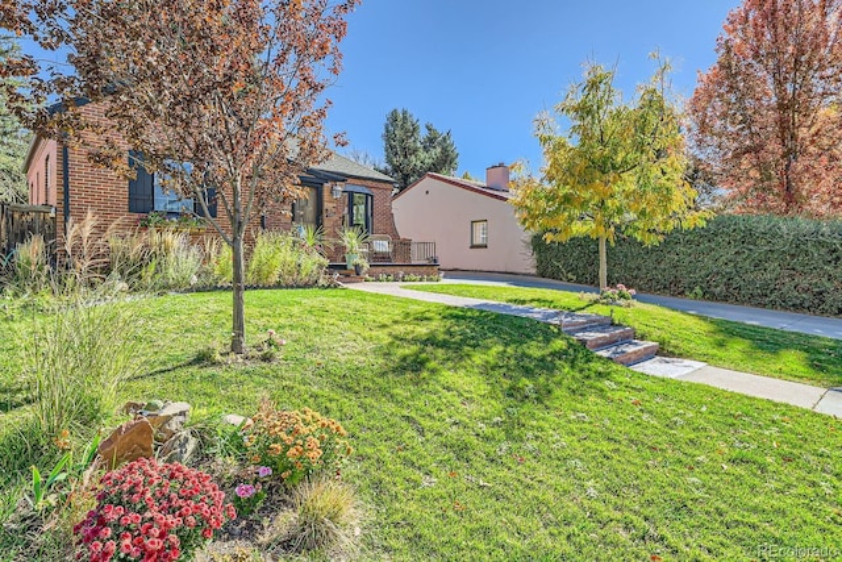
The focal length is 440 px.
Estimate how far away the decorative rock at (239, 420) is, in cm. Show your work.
Edge pixels: (222, 416), (252, 424)
True size: about 21.8 cm
Apparent size = sqrt((252 - 222)^2 + (424 - 416)^2) = 31 px
Distance from the camera = focal length * true size / apparent size = 440 * 21.8 / 31 = 309.4 cm
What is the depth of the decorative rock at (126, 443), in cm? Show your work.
Edge pixels: (98, 451), (153, 434)
True size: about 33.4 cm
Apparent size = sqrt((153 - 98)^2 + (451 - 434)^2) = 58 px
Distance from the camera = focal length * true size / apparent size = 440 * 33.4 / 58 = 253.4 cm
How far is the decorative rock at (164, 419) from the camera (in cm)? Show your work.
Edge pixels: (152, 428), (190, 408)
True size: about 28.3 cm
Apparent size = sqrt((190 - 152)^2 + (428 - 408)^2) = 43 px
Distance from the camera = focal length * true size / apparent size = 440 * 28.3 / 43 = 289.6 cm
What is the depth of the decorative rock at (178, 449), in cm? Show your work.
Edge pixels: (189, 430), (164, 462)
True size: about 25.4 cm
Apparent size = sqrt((189 - 164)^2 + (462 - 430)^2) = 41 px
Distance from the camera = focal length * true size / apparent size = 440 * 25.4 / 41 = 272.6 cm
